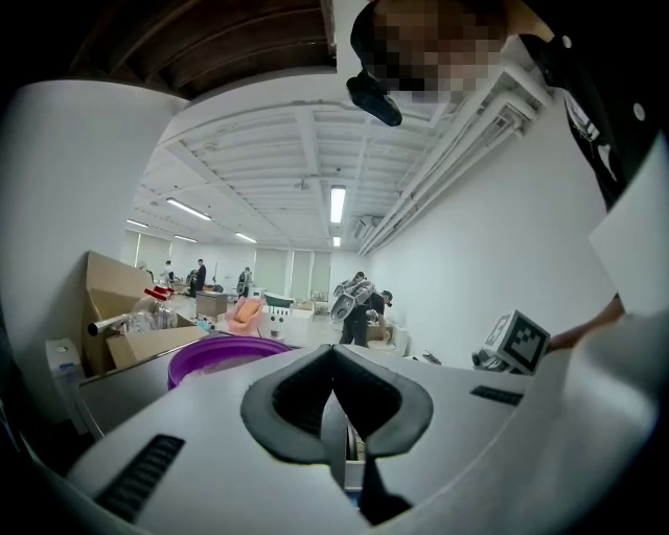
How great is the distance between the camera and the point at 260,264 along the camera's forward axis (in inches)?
190.08

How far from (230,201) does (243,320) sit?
244.3 centimetres

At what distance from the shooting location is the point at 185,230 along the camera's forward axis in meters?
3.759

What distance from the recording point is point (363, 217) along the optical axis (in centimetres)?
337.6

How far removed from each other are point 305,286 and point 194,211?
3562mm

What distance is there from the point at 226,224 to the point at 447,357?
553.4 cm

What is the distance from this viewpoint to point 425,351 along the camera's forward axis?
1727mm

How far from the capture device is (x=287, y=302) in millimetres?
5028

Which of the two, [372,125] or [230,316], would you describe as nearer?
[372,125]

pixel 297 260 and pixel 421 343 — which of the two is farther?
pixel 297 260

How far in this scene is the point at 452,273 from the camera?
151.8 cm

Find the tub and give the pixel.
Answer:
(214,355)

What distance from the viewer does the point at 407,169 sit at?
1729mm

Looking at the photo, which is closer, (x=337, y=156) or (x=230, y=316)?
(x=337, y=156)

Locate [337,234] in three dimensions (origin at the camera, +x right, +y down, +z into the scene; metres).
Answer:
(0.181, -0.895, 4.245)

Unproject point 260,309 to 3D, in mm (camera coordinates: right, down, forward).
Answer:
(-1464, 901, 3087)

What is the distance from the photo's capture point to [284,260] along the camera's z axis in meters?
4.848

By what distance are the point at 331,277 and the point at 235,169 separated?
3.756 metres
